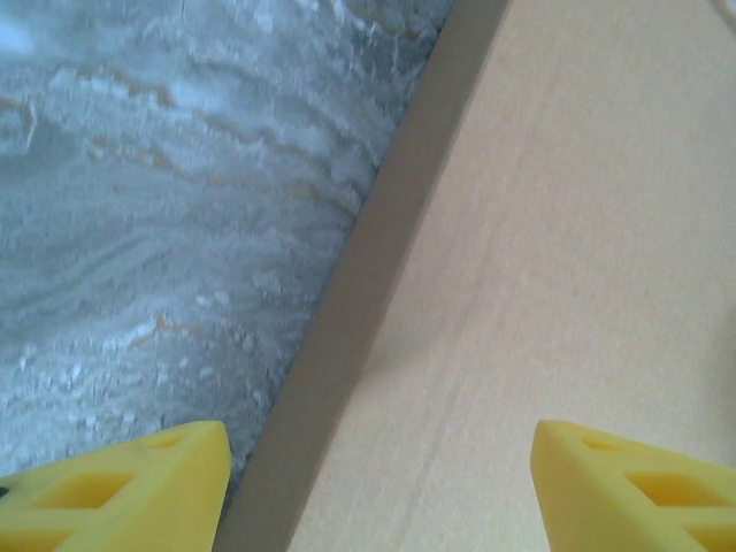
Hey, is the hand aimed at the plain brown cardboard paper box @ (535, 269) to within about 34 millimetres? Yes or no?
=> No.
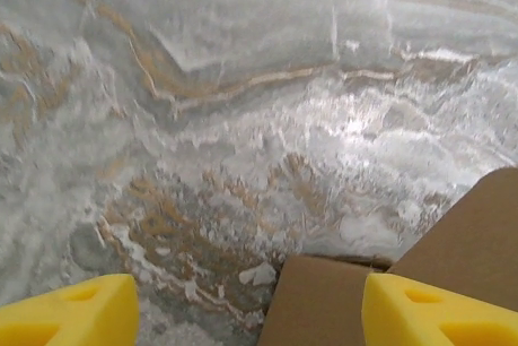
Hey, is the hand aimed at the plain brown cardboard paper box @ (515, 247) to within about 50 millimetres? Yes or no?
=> No.
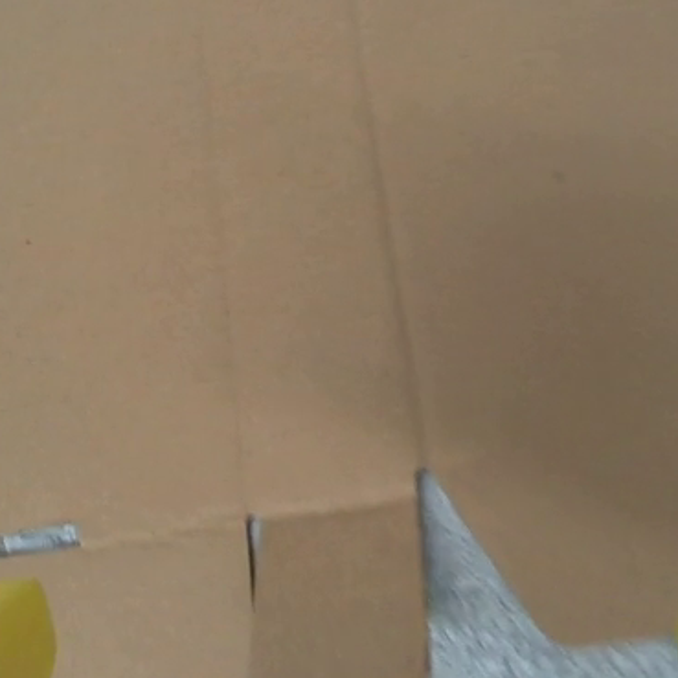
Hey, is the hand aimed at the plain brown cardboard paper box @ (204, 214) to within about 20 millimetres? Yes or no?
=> No.
